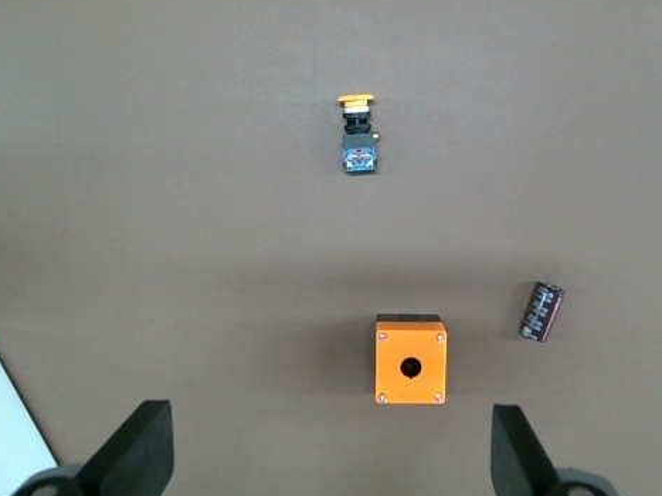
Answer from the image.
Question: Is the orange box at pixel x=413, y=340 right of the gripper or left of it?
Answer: right

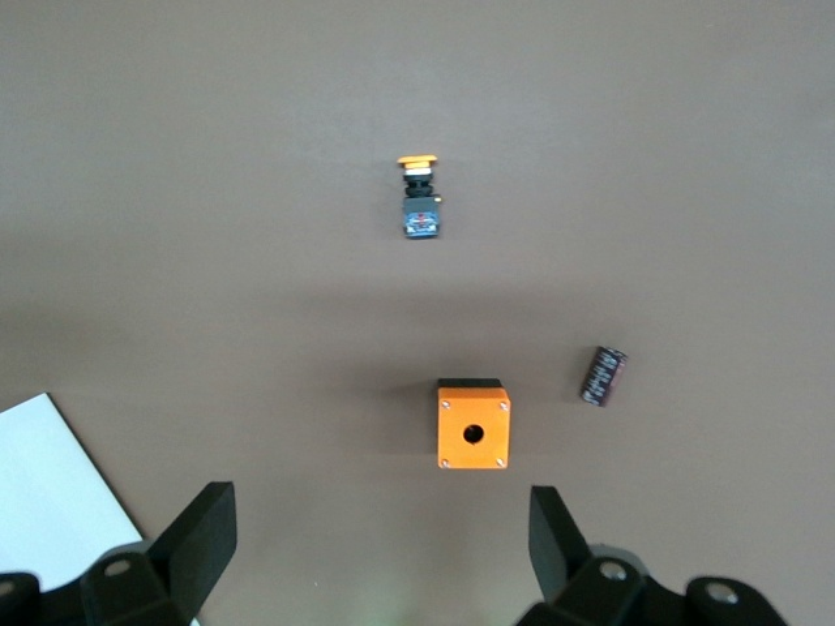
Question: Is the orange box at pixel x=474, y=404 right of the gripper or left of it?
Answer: right

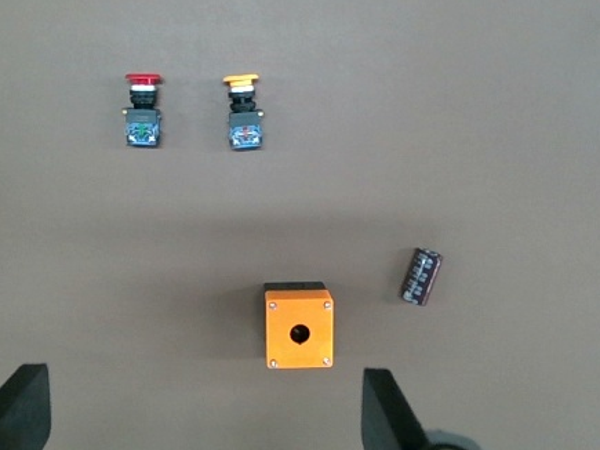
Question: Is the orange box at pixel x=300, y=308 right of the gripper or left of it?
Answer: right

